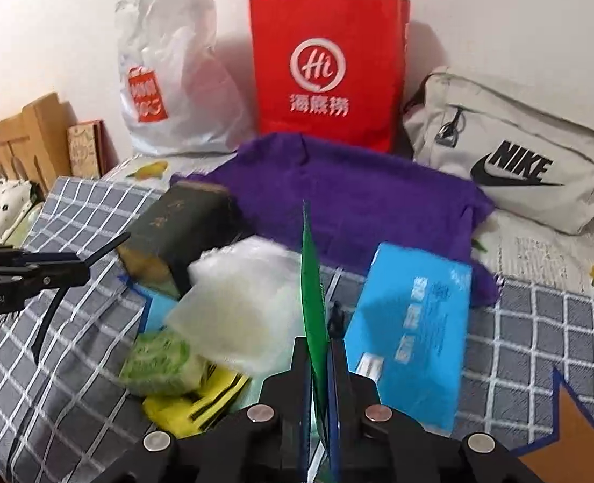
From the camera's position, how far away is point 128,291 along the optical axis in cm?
33.2

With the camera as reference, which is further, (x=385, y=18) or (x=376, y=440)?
(x=385, y=18)

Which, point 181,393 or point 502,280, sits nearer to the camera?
point 181,393

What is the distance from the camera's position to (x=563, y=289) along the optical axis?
0.985ft

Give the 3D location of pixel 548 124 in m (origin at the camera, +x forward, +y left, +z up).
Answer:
(0.354, -0.357, 0.177)

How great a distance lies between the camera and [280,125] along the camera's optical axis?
544 mm

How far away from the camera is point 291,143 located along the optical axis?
1.711 feet

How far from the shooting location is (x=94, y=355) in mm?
265

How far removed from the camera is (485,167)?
1.312 ft

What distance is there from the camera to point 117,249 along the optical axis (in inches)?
12.16

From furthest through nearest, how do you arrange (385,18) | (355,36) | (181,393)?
(355,36) > (385,18) > (181,393)

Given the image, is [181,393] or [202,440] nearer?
[202,440]

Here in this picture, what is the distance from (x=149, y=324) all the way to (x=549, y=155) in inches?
21.36

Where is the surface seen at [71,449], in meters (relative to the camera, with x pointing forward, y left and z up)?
(0.188, 0.195, -0.168)

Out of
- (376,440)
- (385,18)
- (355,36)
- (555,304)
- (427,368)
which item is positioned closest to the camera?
(376,440)

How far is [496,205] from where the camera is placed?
1.374ft

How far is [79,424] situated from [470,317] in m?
0.376

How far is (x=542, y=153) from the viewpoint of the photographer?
1.175 feet

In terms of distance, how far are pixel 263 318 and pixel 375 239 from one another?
185 mm

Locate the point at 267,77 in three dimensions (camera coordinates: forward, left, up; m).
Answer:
(0.494, 0.050, 0.269)

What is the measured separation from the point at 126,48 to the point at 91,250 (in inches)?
12.99

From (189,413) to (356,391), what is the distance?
169 mm

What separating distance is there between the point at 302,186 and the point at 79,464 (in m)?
0.423
